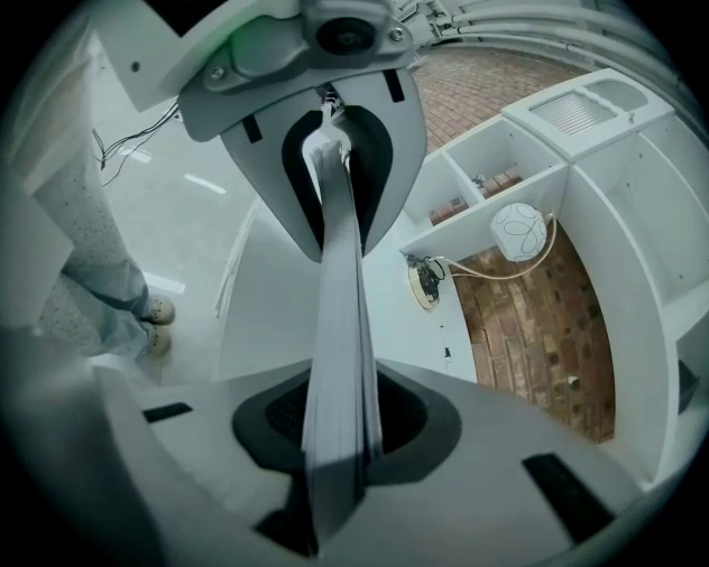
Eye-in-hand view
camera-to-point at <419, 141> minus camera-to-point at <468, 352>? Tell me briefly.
Looks like -0.375 m.

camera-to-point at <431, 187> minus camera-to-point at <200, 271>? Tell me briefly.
Looks like -0.197 m.

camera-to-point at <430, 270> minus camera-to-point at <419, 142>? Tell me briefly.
Looks like 0.378 m.

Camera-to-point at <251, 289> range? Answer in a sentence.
That's 0.151 m.

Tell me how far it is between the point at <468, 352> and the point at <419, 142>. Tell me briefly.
About 0.561 m.

